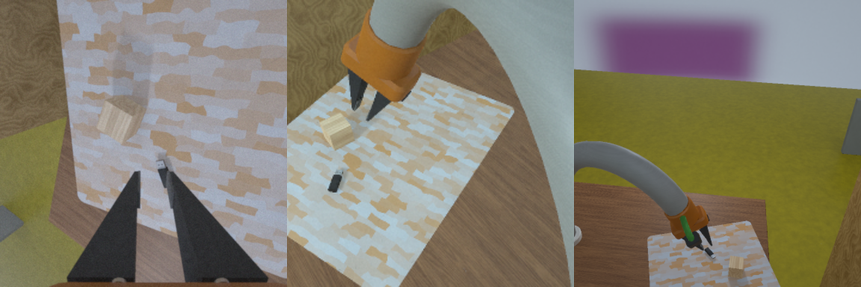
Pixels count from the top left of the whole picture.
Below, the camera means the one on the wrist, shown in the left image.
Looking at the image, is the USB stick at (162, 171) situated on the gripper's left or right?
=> right
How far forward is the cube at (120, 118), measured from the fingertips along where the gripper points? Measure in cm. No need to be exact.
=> 10
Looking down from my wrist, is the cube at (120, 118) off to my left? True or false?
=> true
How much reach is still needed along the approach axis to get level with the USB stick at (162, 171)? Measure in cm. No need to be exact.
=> 11
